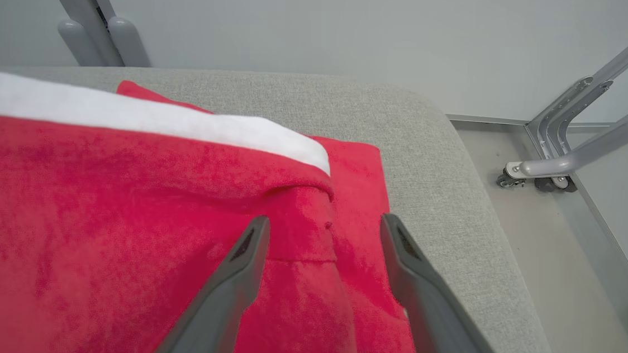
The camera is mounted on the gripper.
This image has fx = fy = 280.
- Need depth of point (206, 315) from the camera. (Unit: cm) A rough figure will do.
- approx. 6 cm
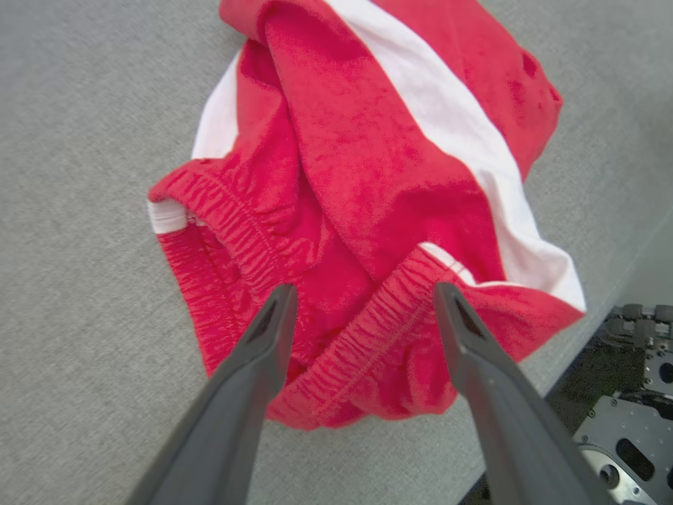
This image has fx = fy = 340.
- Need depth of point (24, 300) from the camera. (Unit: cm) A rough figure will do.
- approx. 17 cm
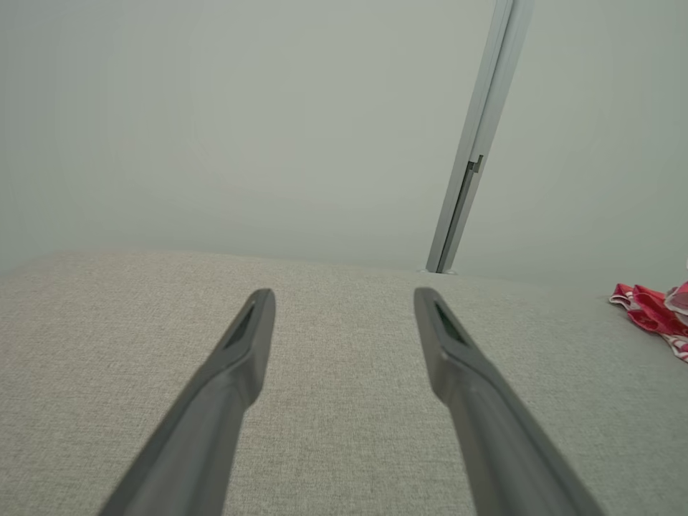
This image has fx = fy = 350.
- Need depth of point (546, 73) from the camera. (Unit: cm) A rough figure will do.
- approx. 66 cm
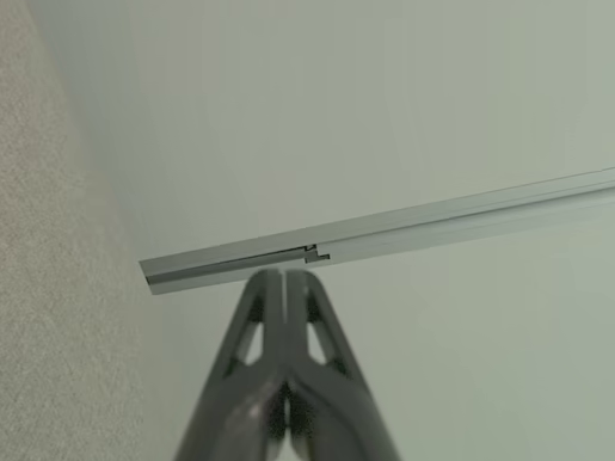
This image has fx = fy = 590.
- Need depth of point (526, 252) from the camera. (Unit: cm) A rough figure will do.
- approx. 82 cm
